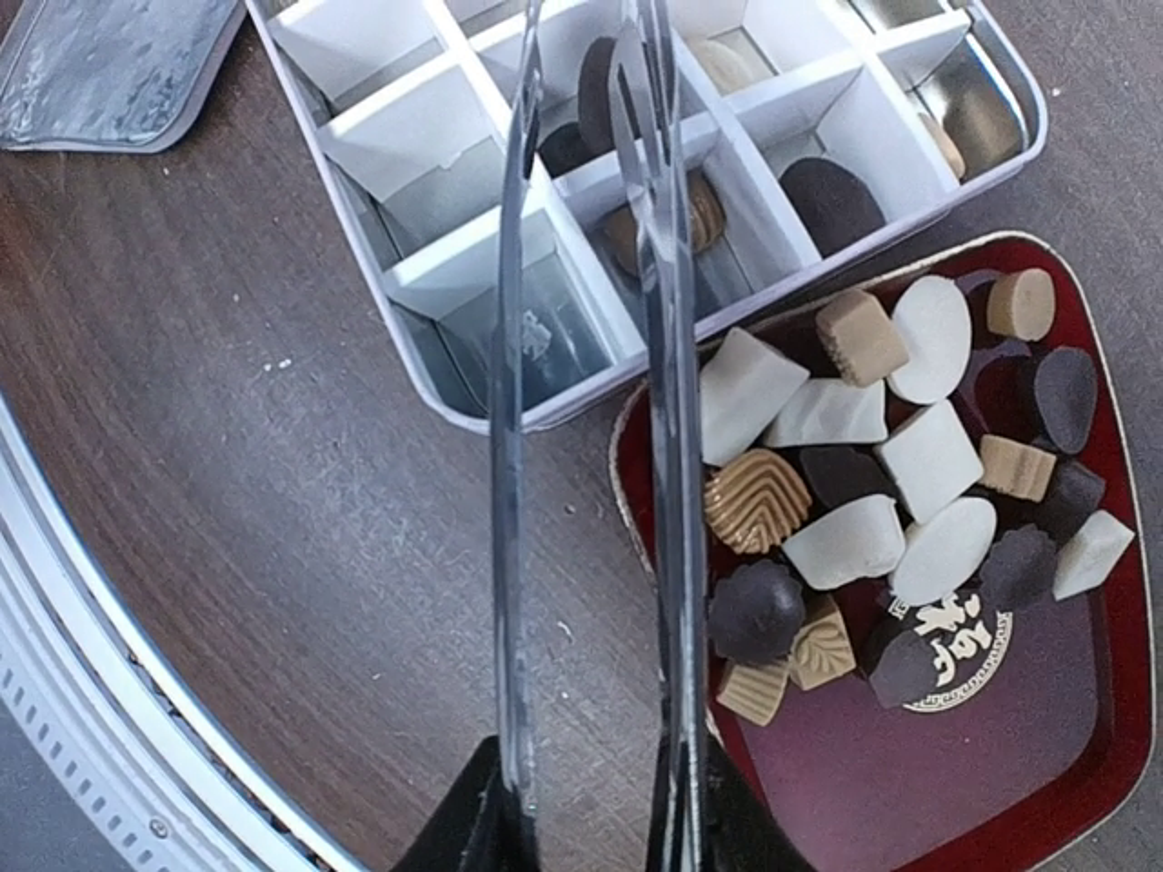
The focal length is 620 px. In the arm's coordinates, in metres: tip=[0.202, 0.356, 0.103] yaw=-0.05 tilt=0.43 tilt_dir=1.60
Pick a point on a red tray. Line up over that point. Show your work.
Red tray: pixel (991, 782)
Where the gripper would land: (610, 614)
Error right in the image ≈ 0.149 m
Error up in the image ≈ -0.084 m
Image right, in the arm's axes = (cos(yaw), sin(yaw)) = (cos(-0.05), sin(-0.05)) = (0.999, -0.050)
Image up, in the arm's axes = (-sin(yaw), cos(yaw)) = (0.050, 0.999)
Move = error right × image right + error up × image up = 0.149 × (0.999, -0.050) + (-0.084) × (0.050, 0.999) = (0.145, -0.091) m
Target = tip + move = (0.202, 0.356) + (0.145, -0.091) = (0.347, 0.265) m
Distance to move = √(0.145² + (-0.091)²) = 0.171 m
Lined up before moving (within 0.02 m)? 0.171 ≥ 0.02, so no
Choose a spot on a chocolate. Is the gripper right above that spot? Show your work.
Chocolate: pixel (756, 616)
Where the gripper would land: (610, 614)
Error right in the image ≈ 0.041 m
Error up in the image ≈ 0.004 m
Image right, in the arm's axes = (cos(yaw), sin(yaw)) = (cos(-0.05), sin(-0.05)) = (0.999, -0.050)
Image up, in the arm's axes = (-sin(yaw), cos(yaw)) = (0.050, 0.999)
Move = error right × image right + error up × image up = 0.041 × (0.999, -0.050) + 0.004 × (0.050, 0.999) = (0.041, 0.002) m
Target = tip + move = (0.202, 0.356) + (0.041, 0.002) = (0.243, 0.358) m
Distance to move = √(0.041² + 0.002²) = 0.041 m
Lined up (within 0.02 m)? 0.041 ≥ 0.02, so no
